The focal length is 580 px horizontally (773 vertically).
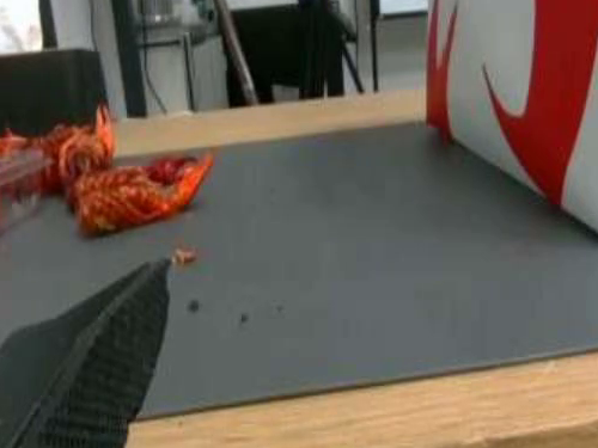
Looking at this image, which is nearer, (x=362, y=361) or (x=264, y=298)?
(x=362, y=361)

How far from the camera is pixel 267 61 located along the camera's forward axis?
9.531 ft

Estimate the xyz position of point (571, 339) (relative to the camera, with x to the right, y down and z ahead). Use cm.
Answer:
(9.7, 3.1, 19.7)

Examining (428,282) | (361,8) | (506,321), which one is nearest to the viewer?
(506,321)

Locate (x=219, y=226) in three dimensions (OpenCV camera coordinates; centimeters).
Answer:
(-4.7, 0.2, 36.1)

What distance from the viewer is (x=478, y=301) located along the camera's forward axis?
0.232 m

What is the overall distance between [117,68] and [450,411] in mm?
1388

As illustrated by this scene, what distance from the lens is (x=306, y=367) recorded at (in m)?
0.208

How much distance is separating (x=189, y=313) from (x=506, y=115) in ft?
0.674

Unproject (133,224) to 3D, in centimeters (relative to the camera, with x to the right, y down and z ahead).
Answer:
(-10.3, 0.1, 37.9)

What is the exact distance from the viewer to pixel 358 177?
413 millimetres

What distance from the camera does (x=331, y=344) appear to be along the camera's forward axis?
0.219m

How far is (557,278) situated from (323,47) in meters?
1.982

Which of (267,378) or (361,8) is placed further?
(361,8)

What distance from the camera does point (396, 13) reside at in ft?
8.567

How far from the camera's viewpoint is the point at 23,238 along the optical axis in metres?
0.388

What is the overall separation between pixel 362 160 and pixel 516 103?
154 millimetres

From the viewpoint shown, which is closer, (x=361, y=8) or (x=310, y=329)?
(x=310, y=329)

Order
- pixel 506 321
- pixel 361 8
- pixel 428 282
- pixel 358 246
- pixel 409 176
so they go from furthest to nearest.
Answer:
pixel 361 8 > pixel 409 176 > pixel 358 246 > pixel 428 282 > pixel 506 321

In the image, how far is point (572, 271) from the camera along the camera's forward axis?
0.240 meters

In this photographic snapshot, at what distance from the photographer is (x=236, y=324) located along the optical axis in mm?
244

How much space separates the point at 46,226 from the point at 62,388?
0.347 meters

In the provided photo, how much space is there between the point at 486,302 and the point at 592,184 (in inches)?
3.31
